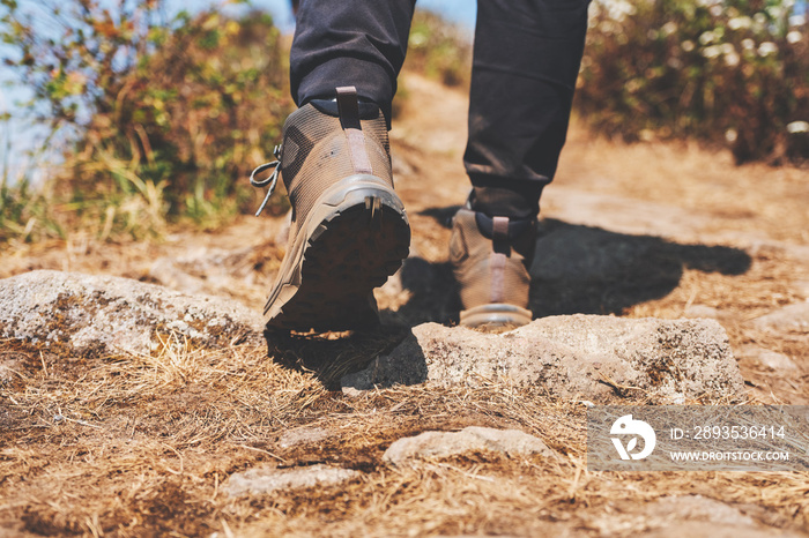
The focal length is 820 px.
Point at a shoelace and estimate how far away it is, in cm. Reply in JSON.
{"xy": [269, 179], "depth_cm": 85.3}
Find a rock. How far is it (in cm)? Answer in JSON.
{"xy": [566, 359], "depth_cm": 80.5}
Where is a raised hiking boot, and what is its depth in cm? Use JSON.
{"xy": [335, 218], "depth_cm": 69.0}
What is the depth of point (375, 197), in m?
0.691
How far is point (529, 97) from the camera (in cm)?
83.7
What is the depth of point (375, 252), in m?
0.719
